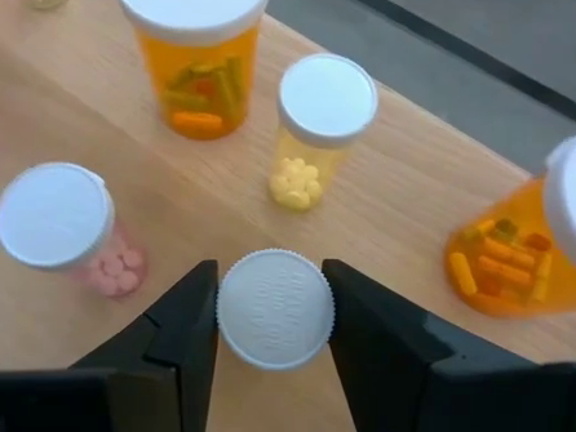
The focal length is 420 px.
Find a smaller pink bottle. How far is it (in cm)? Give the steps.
Pixel: (60, 234)
Opposite edges: (59, 271), (96, 176)
Size in the image = sqrt((96 - 59)**2 + (271 - 176)**2) = 102 px
Actual size ~ 2.4 cm
Depth = focal length * actual size / size in the image = 420 * 2.4 / 102 = 9.9 cm
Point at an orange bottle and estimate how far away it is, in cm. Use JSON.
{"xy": [554, 254], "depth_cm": 10.7}
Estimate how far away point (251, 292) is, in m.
0.09
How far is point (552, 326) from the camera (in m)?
0.15
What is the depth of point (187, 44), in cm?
11.7
